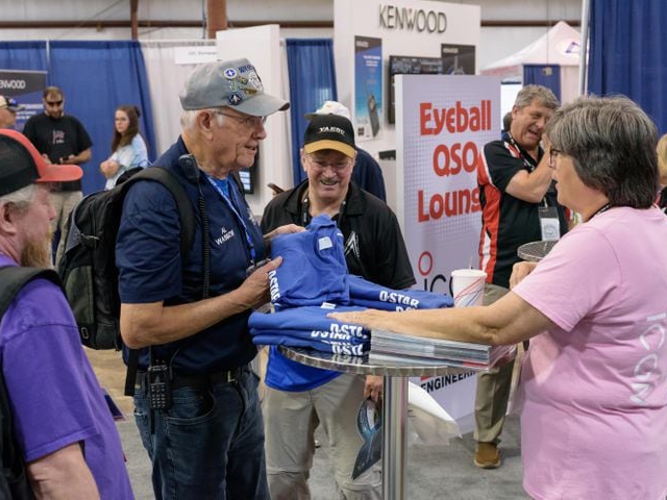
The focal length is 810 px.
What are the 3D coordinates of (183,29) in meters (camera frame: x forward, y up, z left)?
(14.46, 3.95, 2.68)

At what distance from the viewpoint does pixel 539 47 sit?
11.2 metres

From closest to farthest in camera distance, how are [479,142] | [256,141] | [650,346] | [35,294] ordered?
[35,294]
[650,346]
[256,141]
[479,142]

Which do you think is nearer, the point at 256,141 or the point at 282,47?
the point at 256,141

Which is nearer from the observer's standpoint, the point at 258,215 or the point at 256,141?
the point at 256,141

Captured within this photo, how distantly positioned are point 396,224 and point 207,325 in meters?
0.92

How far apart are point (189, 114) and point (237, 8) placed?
13221mm

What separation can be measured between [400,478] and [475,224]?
6.62 ft

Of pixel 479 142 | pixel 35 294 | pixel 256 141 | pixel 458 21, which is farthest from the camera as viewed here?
pixel 458 21

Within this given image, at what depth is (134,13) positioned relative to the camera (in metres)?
13.8

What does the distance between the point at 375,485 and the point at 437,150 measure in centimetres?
161

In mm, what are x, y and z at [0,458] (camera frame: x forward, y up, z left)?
(1104, -285, 455)

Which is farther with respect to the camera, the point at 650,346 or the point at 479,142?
the point at 479,142

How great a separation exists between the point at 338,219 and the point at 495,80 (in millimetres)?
1610

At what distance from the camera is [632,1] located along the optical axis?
3.96 m

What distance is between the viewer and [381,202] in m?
2.57

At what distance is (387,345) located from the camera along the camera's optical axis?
1584mm

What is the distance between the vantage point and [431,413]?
8.26 feet

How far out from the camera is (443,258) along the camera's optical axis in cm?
363

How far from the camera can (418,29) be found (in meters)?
7.07

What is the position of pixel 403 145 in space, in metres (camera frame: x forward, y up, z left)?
(3.34, 0.43, -0.29)

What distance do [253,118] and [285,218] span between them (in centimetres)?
79

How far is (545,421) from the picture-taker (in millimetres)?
1619
